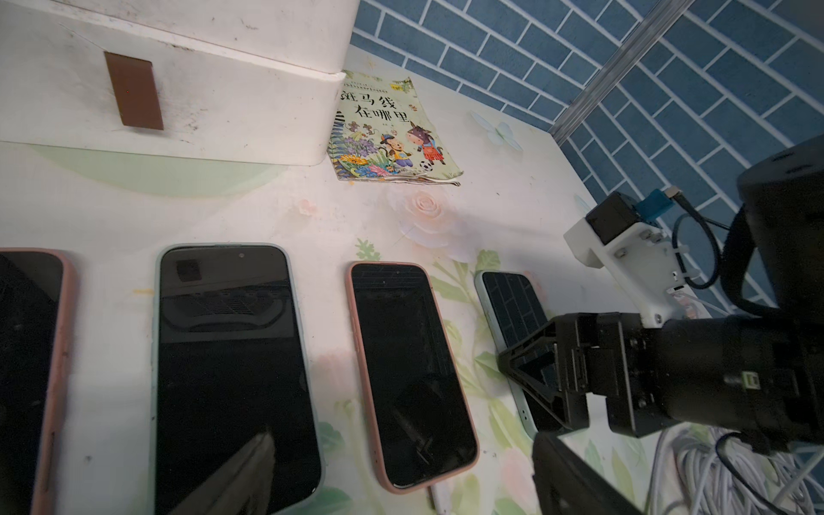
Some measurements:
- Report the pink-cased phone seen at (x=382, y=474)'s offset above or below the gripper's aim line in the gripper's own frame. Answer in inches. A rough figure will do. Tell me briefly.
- You'd move 3 in down.
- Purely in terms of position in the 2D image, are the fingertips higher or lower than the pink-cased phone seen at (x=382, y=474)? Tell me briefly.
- The fingertips are higher in the 2D image.
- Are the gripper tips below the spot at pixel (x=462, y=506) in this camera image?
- Nope.
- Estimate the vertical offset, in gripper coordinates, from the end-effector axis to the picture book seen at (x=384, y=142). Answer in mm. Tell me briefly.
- Move the gripper 66 mm up.
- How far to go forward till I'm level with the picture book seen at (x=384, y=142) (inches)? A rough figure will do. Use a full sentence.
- In the gripper's forward direction, the gap from the tips to the picture book seen at (x=384, y=142) measures 12 in.
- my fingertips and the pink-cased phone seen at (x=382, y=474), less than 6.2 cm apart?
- nope
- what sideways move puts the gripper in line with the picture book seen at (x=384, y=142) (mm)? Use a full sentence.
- With respect to the gripper tips, the lateral displacement of the picture book seen at (x=384, y=142) is 21 mm to the left.
